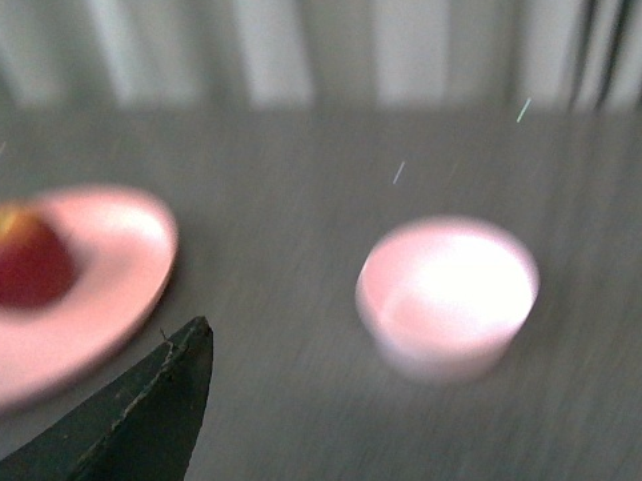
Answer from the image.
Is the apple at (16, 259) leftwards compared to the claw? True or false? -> True
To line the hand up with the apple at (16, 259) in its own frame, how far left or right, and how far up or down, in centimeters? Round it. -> 28cm left, 15cm down
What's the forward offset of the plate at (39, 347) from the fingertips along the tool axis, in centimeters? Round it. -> Around 19cm
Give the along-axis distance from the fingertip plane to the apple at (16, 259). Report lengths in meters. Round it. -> Around 0.24m
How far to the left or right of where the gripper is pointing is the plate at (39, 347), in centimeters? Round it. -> 25cm left
